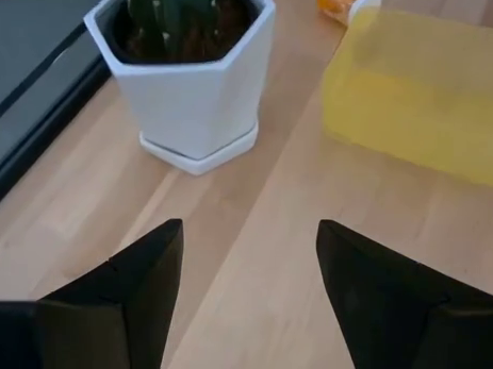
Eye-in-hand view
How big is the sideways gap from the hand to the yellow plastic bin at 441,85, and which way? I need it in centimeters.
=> Right: 23.2 centimeters
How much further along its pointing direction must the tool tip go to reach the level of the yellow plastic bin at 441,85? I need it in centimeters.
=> 29.0 centimeters
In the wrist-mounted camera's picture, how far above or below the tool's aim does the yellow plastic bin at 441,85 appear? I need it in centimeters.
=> Up: 2.6 centimeters
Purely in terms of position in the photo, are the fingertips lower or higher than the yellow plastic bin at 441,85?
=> Lower
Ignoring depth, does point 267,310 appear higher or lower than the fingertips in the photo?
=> Lower
